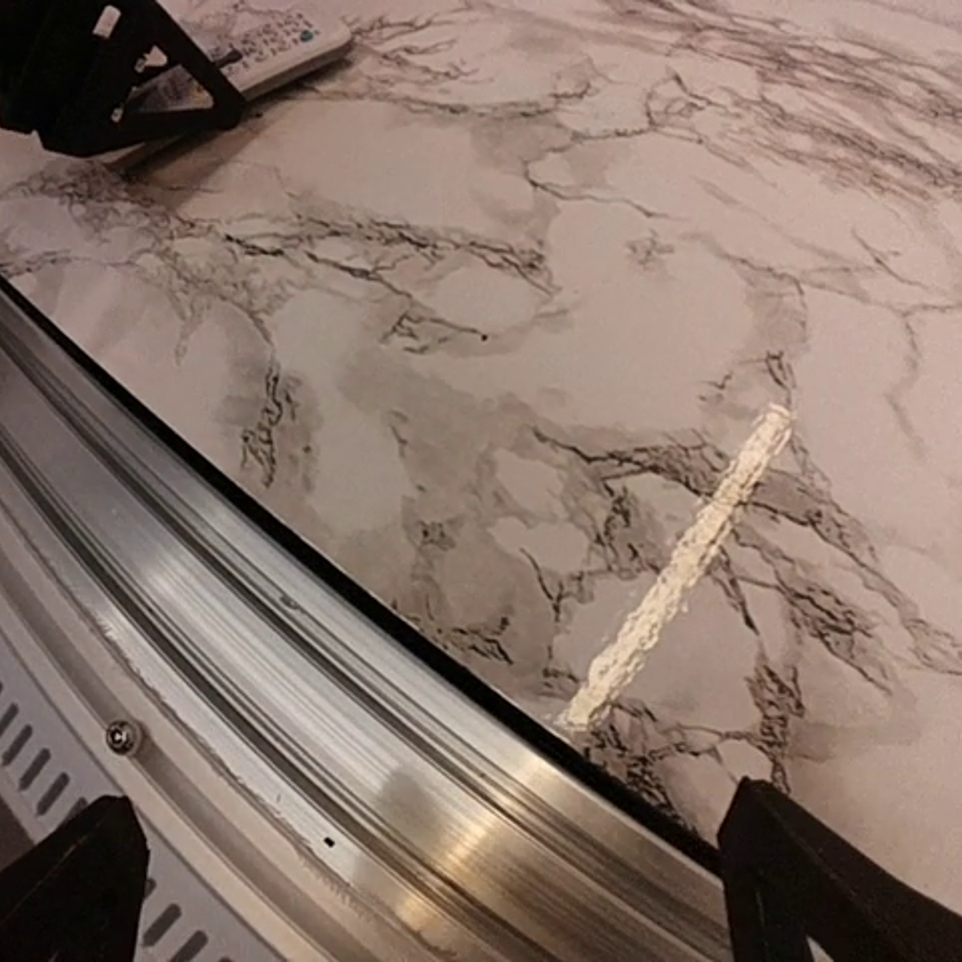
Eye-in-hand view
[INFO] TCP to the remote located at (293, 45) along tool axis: 11.3 in
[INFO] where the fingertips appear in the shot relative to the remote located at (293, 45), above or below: below
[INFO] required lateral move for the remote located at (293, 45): left
